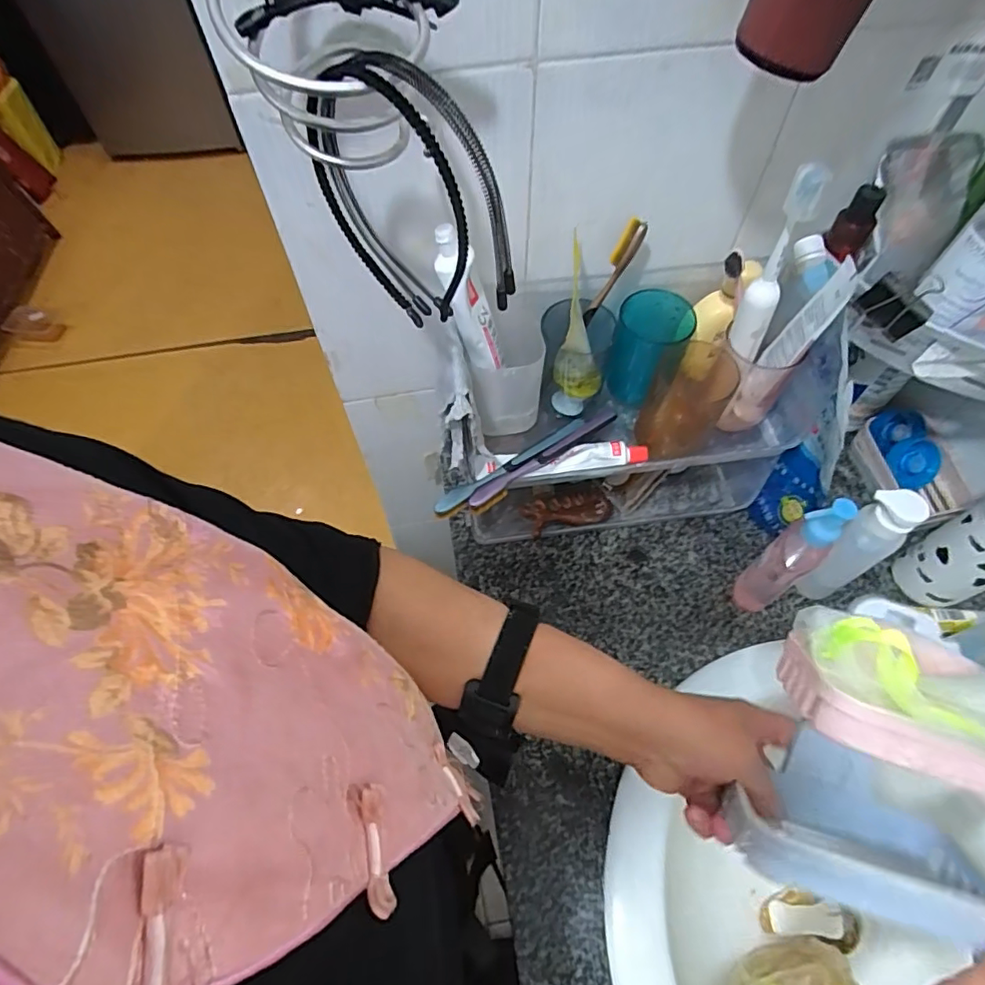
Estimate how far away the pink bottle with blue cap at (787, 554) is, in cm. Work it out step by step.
Edge pixels: (738, 609), (848, 499)
Physical size ≈ 14.6 cm
Size in the image = √((848 − 738)² + (609 − 499)²) = 156 px
Focal length ≈ 560 px
Distance from the camera = focal length × physical size / size in the image = 560 × 14.6 / 156 = 52.4 cm
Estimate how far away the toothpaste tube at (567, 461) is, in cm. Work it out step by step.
Edge pixels: (498, 467), (647, 450)
Physical size ≈ 14.4 cm
Size in the image = √((647 − 498)² + (467 − 450)²) = 150 px
Distance from the camera = focal length × physical size / size in the image = 560 × 14.4 / 150 = 53.8 cm
